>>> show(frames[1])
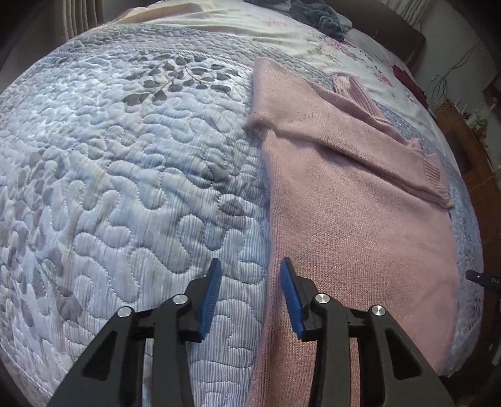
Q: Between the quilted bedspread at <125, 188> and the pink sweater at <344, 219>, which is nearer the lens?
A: the quilted bedspread
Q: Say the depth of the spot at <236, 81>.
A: ~0.217 m
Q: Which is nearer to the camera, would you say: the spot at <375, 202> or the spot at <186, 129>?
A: the spot at <186, 129>
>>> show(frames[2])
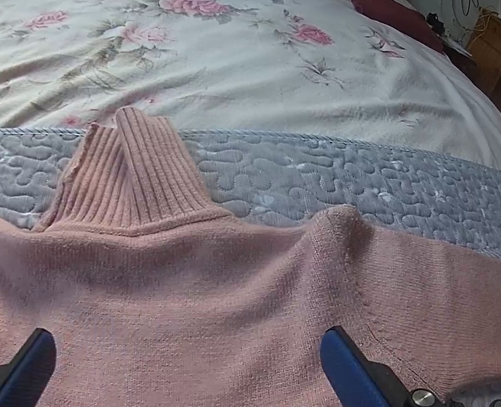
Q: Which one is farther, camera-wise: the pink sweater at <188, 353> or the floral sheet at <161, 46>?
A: the floral sheet
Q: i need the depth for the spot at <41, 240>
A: ~0.206 m
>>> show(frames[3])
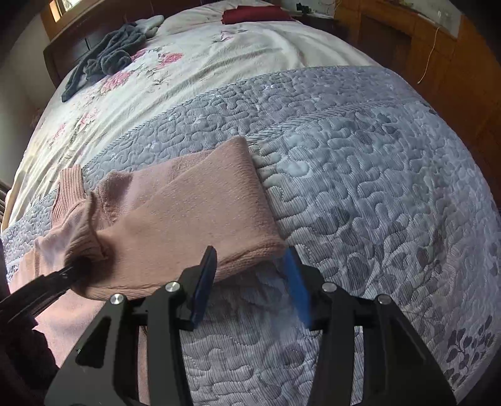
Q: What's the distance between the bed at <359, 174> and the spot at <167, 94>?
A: ~0.394 m
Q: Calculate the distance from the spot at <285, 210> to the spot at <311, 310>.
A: ~0.119 m
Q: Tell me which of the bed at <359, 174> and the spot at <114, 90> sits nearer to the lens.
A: the bed at <359, 174>
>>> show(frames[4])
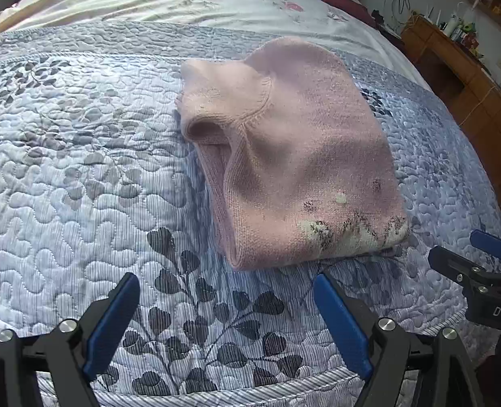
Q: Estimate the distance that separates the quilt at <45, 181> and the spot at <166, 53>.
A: ~0.327 m
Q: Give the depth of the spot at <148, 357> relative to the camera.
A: ~0.150 m
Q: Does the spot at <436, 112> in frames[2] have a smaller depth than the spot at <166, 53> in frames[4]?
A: no
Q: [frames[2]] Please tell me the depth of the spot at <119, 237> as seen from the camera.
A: ~0.234 m
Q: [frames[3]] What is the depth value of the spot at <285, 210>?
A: ~0.179 m
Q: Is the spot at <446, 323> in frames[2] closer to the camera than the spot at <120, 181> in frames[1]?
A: no
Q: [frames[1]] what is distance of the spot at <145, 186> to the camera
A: ~0.124 m
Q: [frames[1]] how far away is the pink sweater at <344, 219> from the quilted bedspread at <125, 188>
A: ~0.193 m
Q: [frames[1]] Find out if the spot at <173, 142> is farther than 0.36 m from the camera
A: no
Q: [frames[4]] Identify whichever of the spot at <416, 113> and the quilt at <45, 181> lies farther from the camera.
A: the spot at <416, 113>
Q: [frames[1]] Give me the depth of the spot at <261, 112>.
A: ~0.187 m
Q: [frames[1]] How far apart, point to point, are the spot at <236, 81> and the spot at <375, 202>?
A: ~0.241 m
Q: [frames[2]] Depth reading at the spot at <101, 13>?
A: ~0.519 m
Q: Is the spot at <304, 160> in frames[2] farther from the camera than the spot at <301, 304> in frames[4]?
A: yes
